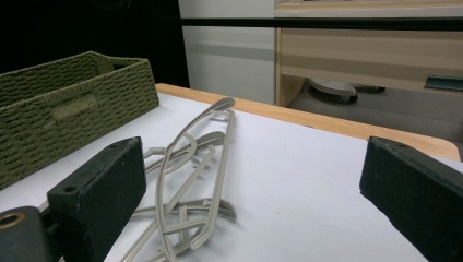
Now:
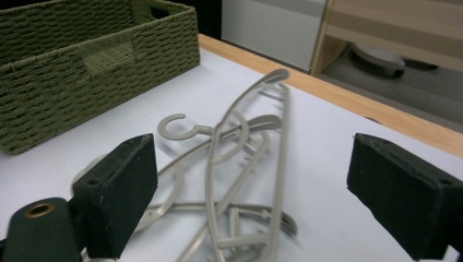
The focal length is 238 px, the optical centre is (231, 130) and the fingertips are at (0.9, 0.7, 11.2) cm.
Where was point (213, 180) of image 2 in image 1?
[163, 187]
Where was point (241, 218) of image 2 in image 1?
[190, 215]
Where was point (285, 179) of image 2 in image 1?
[229, 179]
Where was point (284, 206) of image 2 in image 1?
[225, 197]
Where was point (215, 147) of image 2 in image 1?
[166, 162]
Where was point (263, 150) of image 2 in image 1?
[208, 159]
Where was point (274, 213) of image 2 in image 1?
[213, 200]
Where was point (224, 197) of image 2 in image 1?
[172, 198]
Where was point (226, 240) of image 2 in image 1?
[171, 227]
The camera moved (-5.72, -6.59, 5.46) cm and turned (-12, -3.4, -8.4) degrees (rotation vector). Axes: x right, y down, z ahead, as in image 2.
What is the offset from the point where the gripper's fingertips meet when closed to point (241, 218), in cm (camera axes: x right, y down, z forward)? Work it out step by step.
Match in image 1: (190, 215)
Lens distortion: small
With the camera's turn undone = (190, 215) rotated by (12, 3.4, 8.4) degrees = (198, 156)
Shift in y = 156 - 218 = -62 px
Pixels from centre = 156 - 130 = 26 px
Depth = (focal length · move down - pixels from centre · move ahead) / shift = (238 · (-6.59) - 26 · 5.46) / (-62) = (-1568.42 - 141.96) / (-62) = -1710.38 / (-62) = 27.6 cm
Right of the camera = (x - centre x) · depth / focal length = (241 - 231) · 27.6 / 238 = 1.2 cm
Down from the camera = (y - centre y) · depth / focal length = (218 - 130) · 27.6 / 238 = 10.2 cm
From the fingertips = (right, down, depth) - fingertips = (1.2, 10.2, 27.6) - (0.9, 0.7, 11.2) = (0.3, 9.5, 16.4) cm
If I closed now, would that point be between the fingertips? no
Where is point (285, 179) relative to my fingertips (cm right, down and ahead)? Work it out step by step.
Match in image 1: (229, 179)
Lens distortion: small
With the camera's turn undone = (229, 179) rotated by (12, 3.4, 8.4) degrees = (240, 129)
Shift in y = 129 - 179 = -50 px
Pixels from centre = 129 - 130 = -1 px
Depth = (focal length · move down - pixels from centre · move ahead) / shift = (238 · (-6.59) - (-1) · 5.46) / (-50) = (-1568.42 - (-5.46)) / (-50) = -1562.96 / (-50) = 31.3 cm
Right of the camera = (x - centre x) · depth / focal length = (285 - 231) · 31.3 / 238 = 7.1 cm
Down from the camera = (y - centre y) · depth / focal length = (179 - 130) · 31.3 / 238 = 6.4 cm
From the fingertips = (right, down, depth) - fingertips = (7.1, 6.4, 31.3) - (0.9, 0.7, 11.2) = (6.2, 5.7, 20.1) cm
If I closed now, would that point be between the fingertips? no
